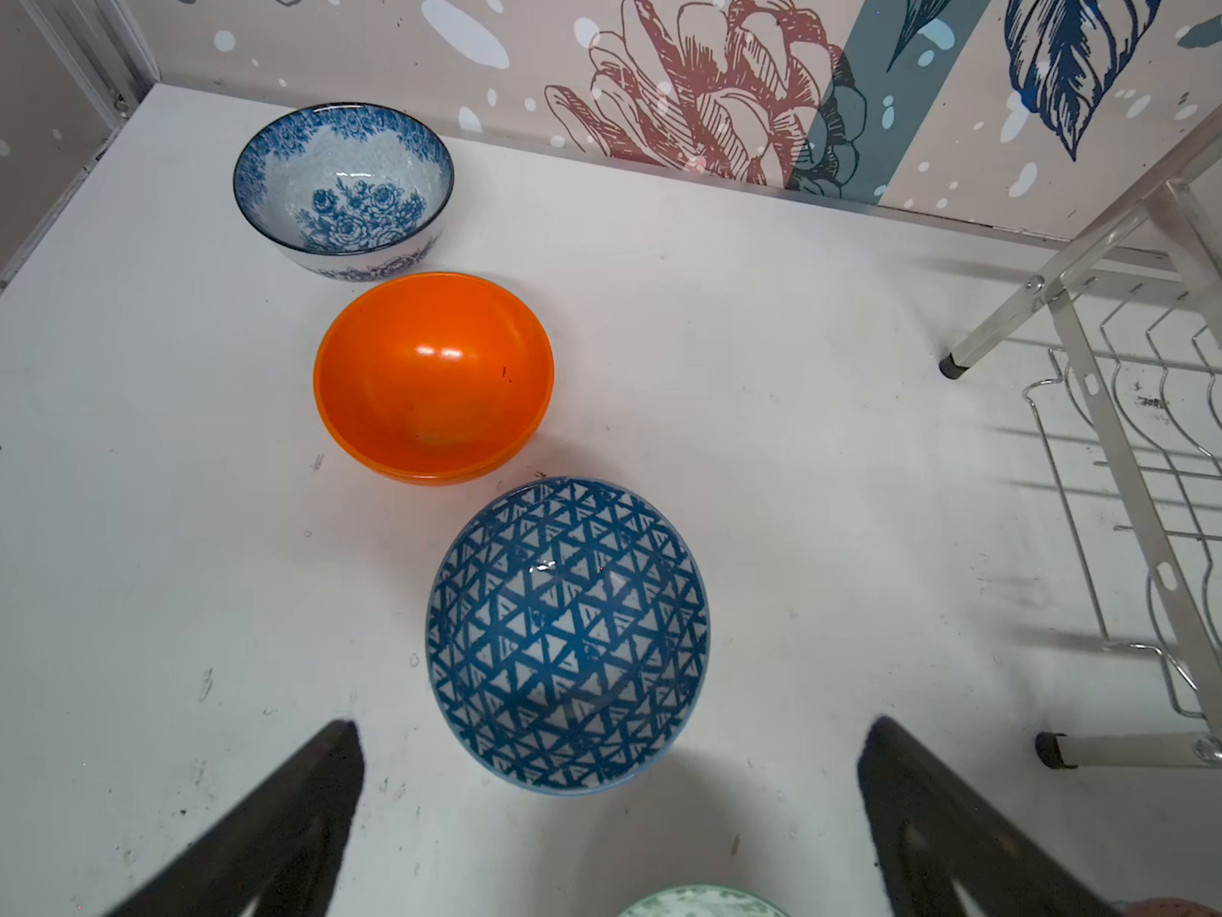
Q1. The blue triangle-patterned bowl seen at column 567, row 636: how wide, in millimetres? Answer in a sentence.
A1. The blue triangle-patterned bowl seen at column 567, row 636 is approximately 116 millimetres in width.

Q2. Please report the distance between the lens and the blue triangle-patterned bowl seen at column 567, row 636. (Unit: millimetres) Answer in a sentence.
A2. The blue triangle-patterned bowl seen at column 567, row 636 sits 253 millimetres from the camera.

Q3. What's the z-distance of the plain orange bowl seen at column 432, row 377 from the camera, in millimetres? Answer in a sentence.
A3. From the viewpoint of this photo, the plain orange bowl seen at column 432, row 377 is 291 millimetres away.

